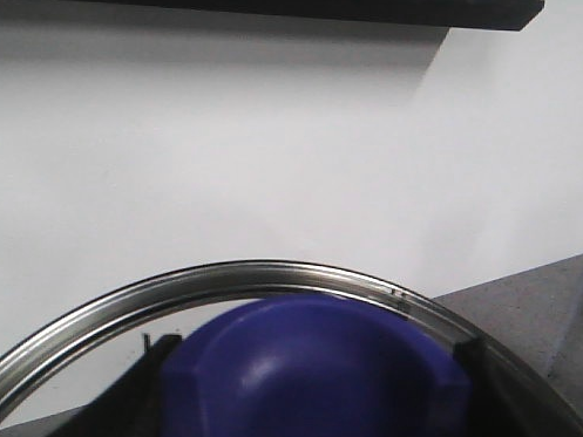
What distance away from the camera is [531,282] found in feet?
2.198

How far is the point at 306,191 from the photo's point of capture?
1.497ft

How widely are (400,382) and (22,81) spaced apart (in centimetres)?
28.2

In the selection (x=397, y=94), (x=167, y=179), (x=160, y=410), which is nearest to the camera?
(x=160, y=410)

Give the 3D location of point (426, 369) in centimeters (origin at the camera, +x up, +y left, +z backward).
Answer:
(-2.7, -2.4, -10.4)

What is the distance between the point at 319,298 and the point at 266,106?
29.5cm

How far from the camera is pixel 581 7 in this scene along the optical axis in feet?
1.702

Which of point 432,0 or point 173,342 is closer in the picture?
point 173,342

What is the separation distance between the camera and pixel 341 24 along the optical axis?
0.405 metres

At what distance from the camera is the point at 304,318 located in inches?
4.77

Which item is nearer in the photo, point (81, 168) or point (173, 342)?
point (173, 342)

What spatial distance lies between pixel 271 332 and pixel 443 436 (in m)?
0.040

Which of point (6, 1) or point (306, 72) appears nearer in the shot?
point (6, 1)

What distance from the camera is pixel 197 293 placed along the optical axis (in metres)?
0.185

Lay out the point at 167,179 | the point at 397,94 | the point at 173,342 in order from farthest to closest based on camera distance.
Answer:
the point at 397,94, the point at 167,179, the point at 173,342

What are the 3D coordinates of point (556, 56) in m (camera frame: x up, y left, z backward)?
(0.152, -0.249, -0.534)

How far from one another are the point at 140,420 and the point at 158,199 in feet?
1.059

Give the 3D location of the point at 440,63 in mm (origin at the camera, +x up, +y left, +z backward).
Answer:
(127, -122, -469)

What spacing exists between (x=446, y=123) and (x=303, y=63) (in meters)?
0.164

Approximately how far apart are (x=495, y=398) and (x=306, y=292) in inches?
4.31

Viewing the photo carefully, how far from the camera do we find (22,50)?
1.016ft

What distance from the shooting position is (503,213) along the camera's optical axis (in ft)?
2.005

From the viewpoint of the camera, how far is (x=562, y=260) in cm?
72.0
